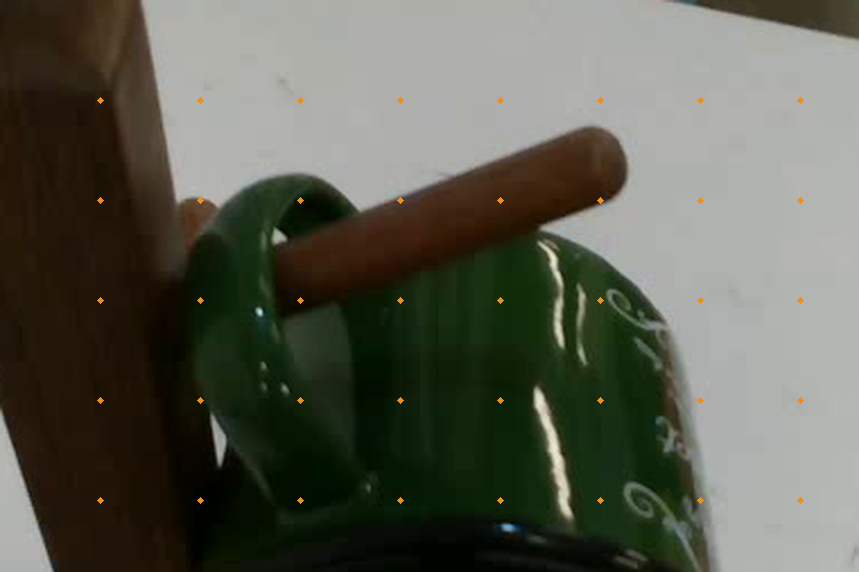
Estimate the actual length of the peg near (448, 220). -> 4.5 cm
